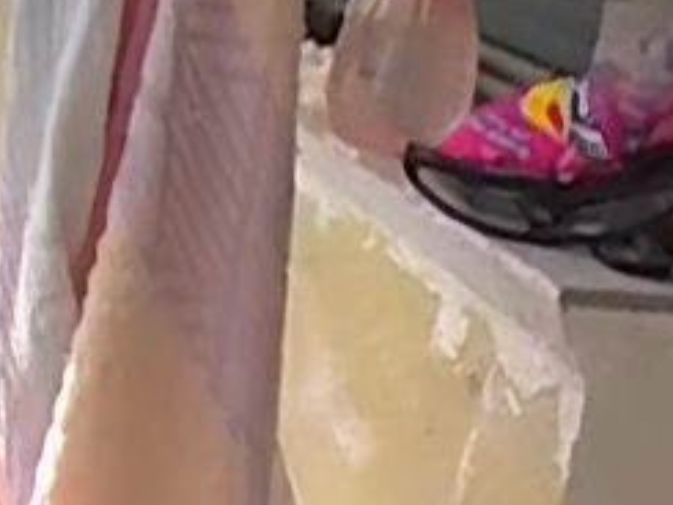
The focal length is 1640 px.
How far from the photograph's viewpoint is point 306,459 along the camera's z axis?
3.579 feet

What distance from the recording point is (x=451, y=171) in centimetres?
91.7

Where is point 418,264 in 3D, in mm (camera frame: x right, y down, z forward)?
(49, 7, 995)

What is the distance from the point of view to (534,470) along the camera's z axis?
87.8 cm

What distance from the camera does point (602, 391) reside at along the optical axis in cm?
83.2

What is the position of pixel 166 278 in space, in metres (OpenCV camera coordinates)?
(-0.067, 0.010, 0.644)

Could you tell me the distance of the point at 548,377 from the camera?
0.875 m

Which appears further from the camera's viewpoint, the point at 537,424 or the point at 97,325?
the point at 537,424

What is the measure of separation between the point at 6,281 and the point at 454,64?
0.474m

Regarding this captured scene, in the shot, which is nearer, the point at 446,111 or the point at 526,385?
the point at 526,385

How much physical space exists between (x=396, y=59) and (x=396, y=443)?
242 mm

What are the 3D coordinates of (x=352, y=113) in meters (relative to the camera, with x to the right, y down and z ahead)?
(0.011, -0.089, 1.060)

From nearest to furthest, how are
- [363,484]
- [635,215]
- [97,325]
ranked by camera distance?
[97,325], [635,215], [363,484]

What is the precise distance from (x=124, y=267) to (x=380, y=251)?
0.411 metres

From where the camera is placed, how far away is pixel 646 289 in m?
0.831

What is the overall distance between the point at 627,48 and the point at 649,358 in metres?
0.177

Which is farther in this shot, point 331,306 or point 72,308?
point 331,306

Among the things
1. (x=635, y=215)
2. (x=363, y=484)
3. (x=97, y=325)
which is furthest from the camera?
(x=363, y=484)

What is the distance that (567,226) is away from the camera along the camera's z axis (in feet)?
2.911

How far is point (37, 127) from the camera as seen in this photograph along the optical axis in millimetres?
656

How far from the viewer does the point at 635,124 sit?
36.73 inches

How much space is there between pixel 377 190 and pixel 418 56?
0.371 feet

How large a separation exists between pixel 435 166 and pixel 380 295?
0.164 m
